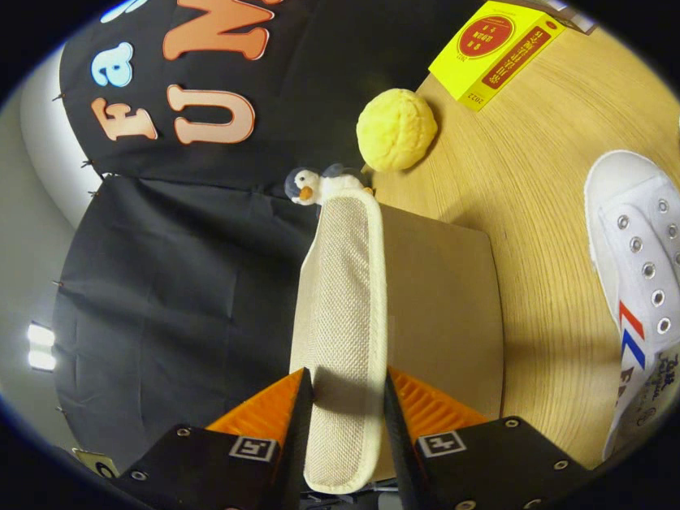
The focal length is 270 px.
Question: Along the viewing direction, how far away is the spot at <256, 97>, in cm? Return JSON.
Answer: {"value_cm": 61.5}

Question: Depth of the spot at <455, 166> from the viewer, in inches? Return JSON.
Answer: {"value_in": 13.7}

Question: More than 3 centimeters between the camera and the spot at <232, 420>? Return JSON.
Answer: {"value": true}

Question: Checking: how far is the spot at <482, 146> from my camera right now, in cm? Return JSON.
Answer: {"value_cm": 29.1}

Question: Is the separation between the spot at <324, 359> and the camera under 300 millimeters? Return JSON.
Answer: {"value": true}

